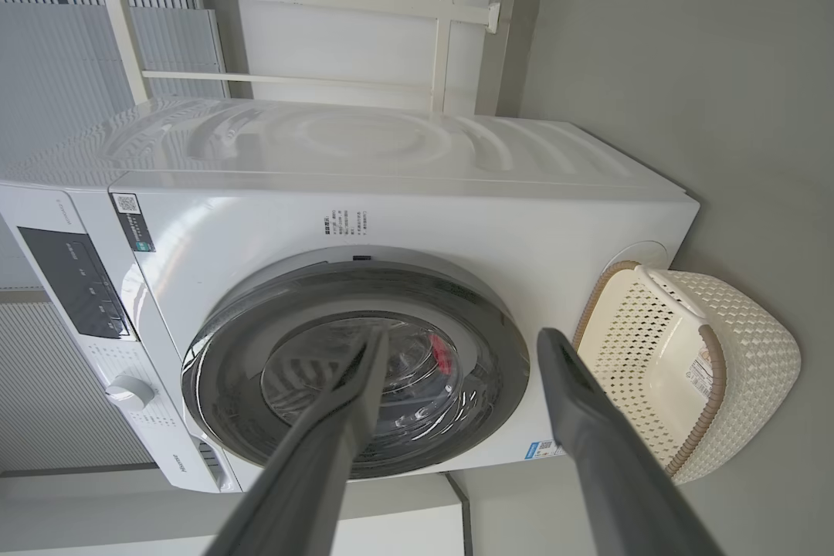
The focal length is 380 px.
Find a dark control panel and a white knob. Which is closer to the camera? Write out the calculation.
Dark control panel: at (72, 281), depth ≈ 42.2 cm
White knob: at (127, 393), depth ≈ 51.9 cm
Compare the depths: 42.2 < 51.9
Closer to the camera: dark control panel
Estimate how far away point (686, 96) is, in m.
0.547
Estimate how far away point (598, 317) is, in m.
0.576
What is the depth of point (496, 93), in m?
1.148
